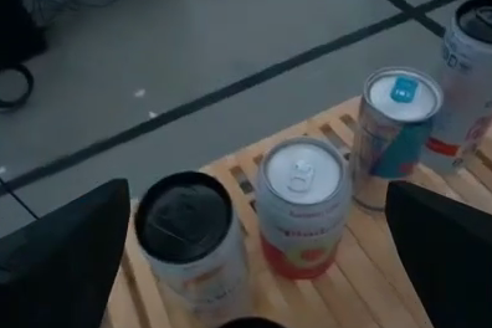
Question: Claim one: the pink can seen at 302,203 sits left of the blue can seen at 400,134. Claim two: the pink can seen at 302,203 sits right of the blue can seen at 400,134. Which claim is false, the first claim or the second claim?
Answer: the second claim

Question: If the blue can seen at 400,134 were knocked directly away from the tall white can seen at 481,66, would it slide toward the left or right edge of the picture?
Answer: left

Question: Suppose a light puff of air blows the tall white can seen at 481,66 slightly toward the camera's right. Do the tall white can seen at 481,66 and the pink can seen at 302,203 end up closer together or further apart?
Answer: further apart

